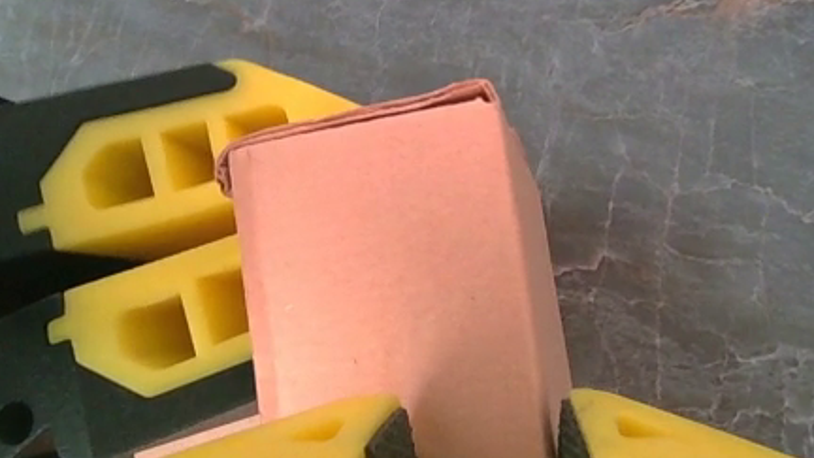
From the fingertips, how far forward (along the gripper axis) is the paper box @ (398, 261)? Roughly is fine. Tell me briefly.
The paper box @ (398, 261): 0.01 m.
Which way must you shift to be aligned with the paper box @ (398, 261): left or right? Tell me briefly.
My answer: left.
